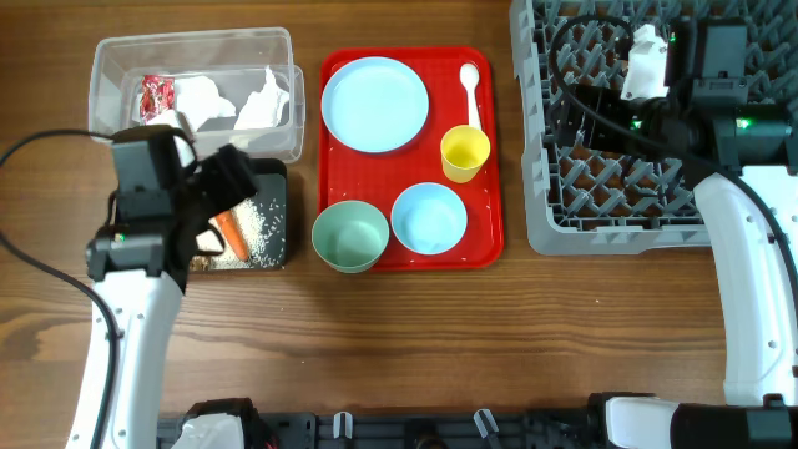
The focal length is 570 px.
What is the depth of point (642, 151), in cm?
58.8
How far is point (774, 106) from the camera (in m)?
0.458
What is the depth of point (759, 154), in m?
0.440
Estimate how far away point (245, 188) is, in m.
0.689
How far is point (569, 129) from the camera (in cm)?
63.0
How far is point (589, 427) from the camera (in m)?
0.704
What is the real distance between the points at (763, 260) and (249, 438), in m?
0.583
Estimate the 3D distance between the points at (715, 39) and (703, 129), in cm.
8.9
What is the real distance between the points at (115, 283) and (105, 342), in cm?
5.3
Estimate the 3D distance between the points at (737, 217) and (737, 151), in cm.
5.2
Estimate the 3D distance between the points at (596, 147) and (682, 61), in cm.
12.7
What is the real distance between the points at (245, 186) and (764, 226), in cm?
53.2
